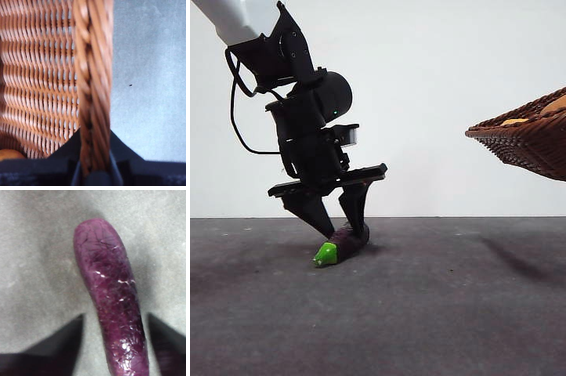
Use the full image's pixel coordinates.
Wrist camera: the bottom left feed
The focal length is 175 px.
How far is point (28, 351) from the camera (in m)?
0.081
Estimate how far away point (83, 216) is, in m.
0.159
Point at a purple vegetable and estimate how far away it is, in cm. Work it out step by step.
Position in the image: (113, 302)
Endpoints: (94, 304), (136, 292)
Size in the image = √((136 − 94)² + (304 − 292)²) = 44 px
Physical size ≈ 3.1 cm
Depth = focal length × physical size ÷ size in the image = 175 × 3.1 ÷ 44 = 12.3 cm
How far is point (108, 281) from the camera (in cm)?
11.9
